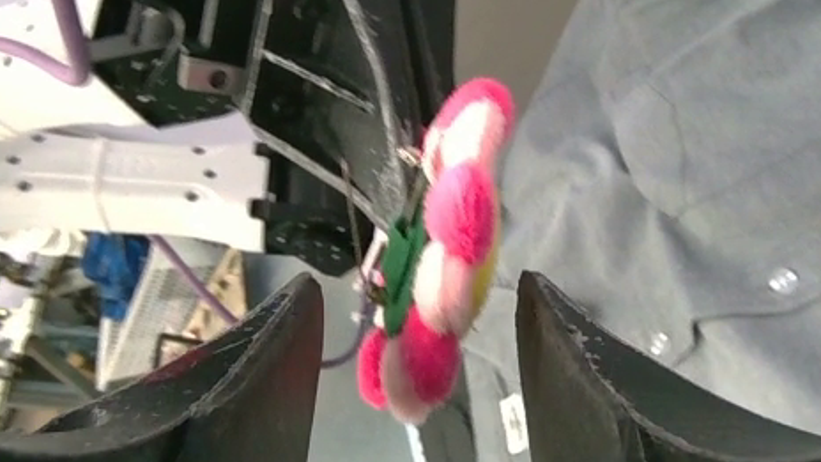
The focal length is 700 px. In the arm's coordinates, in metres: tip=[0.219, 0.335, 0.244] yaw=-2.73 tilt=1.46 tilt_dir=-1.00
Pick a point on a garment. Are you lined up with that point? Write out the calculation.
Garment: pixel (752, 170)
Where the gripper would land, going straight down: (419, 283)
Offset right in the picture ≈ -0.022 m (measured parallel to the ground, though from here the point appears right of the landing spot)
Offset up in the picture ≈ 0.114 m
Picture right, in the arm's axes = (cos(yaw), sin(yaw)) = (cos(-2.73), sin(-2.73)) = (-0.916, -0.400)
Picture up, in the arm's axes = (-sin(yaw), cos(yaw)) = (0.400, -0.916)
Move = offset right * picture right + offset up * picture up = -0.022 * (-0.916, -0.400) + 0.114 * (0.400, -0.916) = (0.066, -0.096) m
New position = tip + move = (0.219, 0.335) + (0.066, -0.096) = (0.285, 0.239) m
Distance to move = sqrt(0.066^2 + (-0.096)^2) = 0.116 m
Lined up (within 0.02 m)? 0.116 >= 0.02, so no
